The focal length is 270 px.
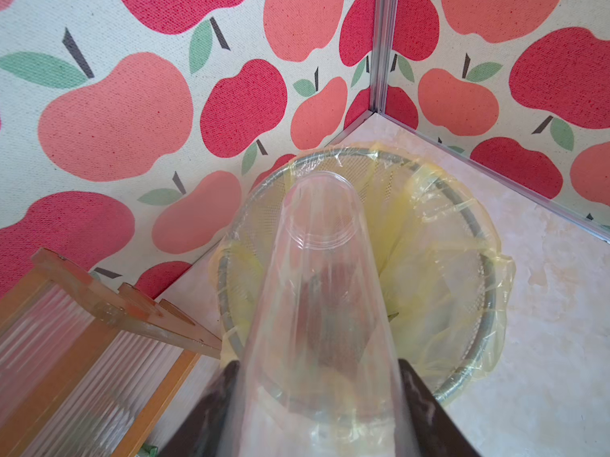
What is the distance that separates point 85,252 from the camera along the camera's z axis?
419 millimetres

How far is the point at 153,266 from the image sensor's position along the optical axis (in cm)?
52.4

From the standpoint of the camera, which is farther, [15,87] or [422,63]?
[422,63]

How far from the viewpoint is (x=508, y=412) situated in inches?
14.76

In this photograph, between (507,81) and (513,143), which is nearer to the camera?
(507,81)

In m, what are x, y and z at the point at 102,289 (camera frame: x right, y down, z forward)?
(-0.165, 0.047, 0.231)

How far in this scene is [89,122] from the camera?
0.34 metres

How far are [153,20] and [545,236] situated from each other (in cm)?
69.8

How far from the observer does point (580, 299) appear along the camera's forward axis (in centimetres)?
42.6

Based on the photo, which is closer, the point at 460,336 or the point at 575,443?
the point at 460,336

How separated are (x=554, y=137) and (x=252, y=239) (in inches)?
23.17

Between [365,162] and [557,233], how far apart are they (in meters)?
0.46

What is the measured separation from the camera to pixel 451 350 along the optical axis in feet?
0.66

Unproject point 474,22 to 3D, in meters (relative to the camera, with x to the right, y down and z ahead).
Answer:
(0.308, -0.351, 0.465)

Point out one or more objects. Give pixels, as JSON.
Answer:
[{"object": "tall slim jar", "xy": [320, 276]}]

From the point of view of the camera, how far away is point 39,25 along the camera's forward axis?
0.894 ft

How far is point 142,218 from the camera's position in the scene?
457mm

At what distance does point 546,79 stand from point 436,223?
1.396ft
